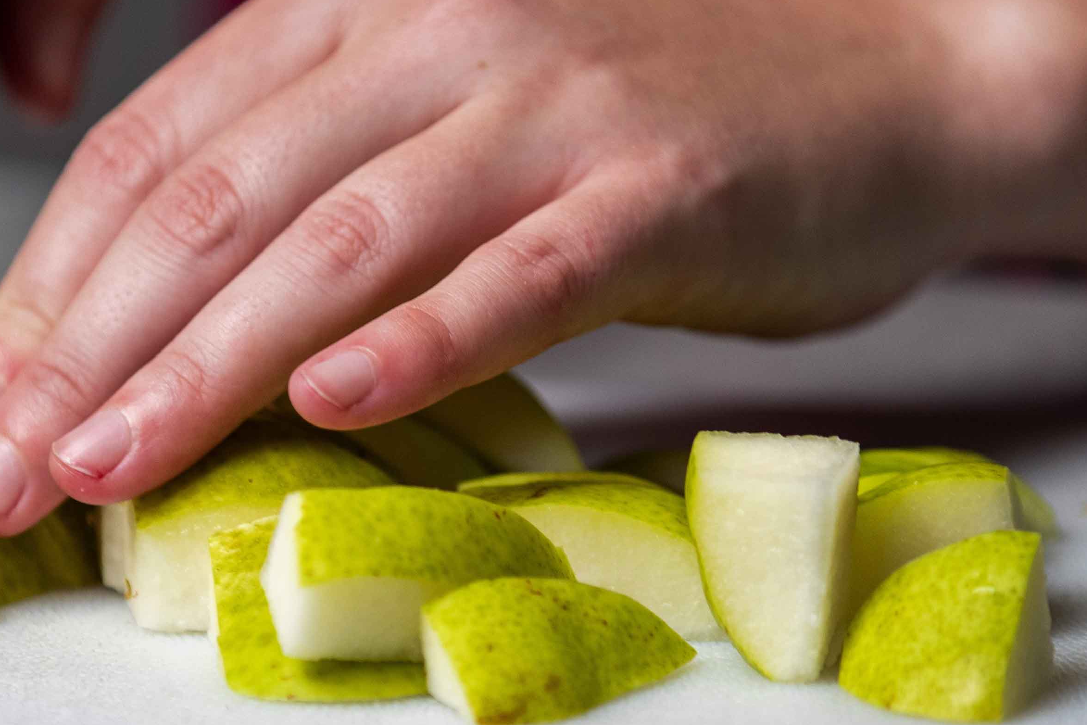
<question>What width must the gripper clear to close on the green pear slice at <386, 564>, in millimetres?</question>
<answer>24 mm</answer>
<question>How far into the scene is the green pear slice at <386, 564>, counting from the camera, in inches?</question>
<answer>15.4 in</answer>
